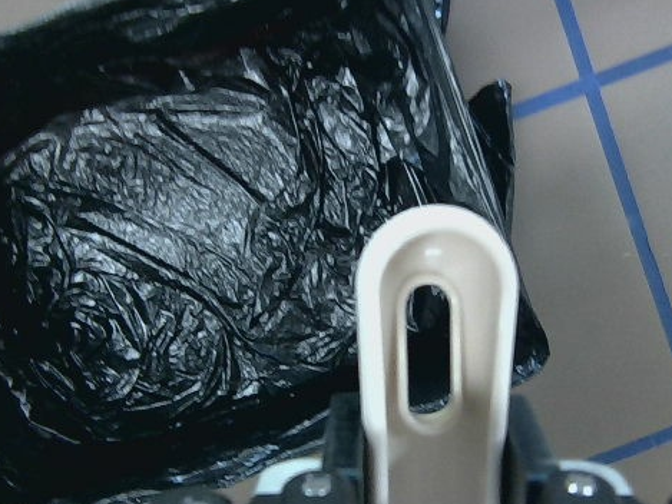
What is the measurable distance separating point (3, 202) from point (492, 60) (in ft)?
1.052

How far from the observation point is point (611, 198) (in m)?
0.417

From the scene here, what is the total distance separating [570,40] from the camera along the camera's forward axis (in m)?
0.417

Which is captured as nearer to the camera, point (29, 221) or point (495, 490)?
point (495, 490)

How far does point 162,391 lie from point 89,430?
5.3 cm

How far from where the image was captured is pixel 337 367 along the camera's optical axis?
421 mm

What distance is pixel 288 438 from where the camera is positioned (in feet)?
1.261

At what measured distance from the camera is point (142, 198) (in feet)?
1.404

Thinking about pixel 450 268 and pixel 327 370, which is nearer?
pixel 450 268

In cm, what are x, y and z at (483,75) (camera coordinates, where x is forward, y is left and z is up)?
(42.1, -9.4, 11.2)

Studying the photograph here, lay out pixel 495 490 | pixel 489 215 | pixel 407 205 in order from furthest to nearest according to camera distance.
pixel 407 205 > pixel 489 215 > pixel 495 490

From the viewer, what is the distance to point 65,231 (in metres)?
0.432

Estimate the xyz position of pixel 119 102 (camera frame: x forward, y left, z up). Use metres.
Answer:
(0.428, 0.134, 0.093)

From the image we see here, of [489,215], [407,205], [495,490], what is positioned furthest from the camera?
[407,205]

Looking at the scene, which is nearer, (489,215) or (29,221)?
(489,215)

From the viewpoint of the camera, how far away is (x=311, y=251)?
0.422 meters

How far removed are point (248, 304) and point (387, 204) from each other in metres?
0.109

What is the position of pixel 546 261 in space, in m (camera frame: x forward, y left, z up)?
(0.417, -0.135, -0.006)

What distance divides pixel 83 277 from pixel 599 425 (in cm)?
34.4

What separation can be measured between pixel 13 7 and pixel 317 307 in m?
0.266

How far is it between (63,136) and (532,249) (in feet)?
0.998

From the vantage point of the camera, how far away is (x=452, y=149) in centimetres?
38.5

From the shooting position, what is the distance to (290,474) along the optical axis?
0.387ft
